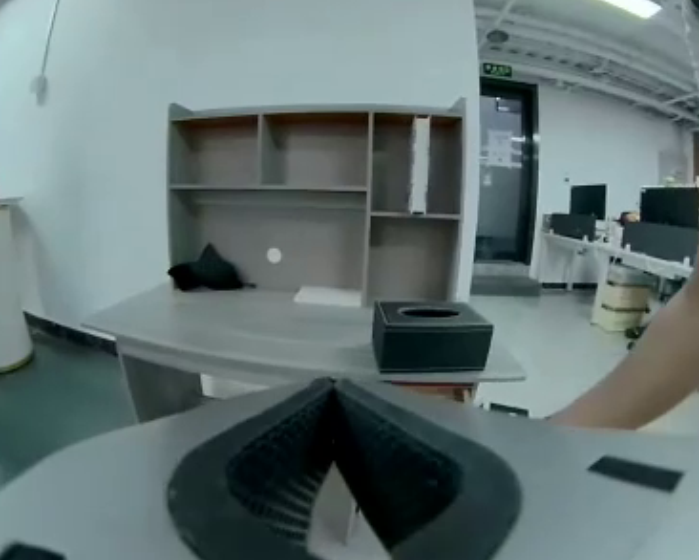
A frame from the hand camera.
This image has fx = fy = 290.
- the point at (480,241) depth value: 3.679 meters.
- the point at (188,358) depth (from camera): 0.537 meters.
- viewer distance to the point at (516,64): 2.592 meters.
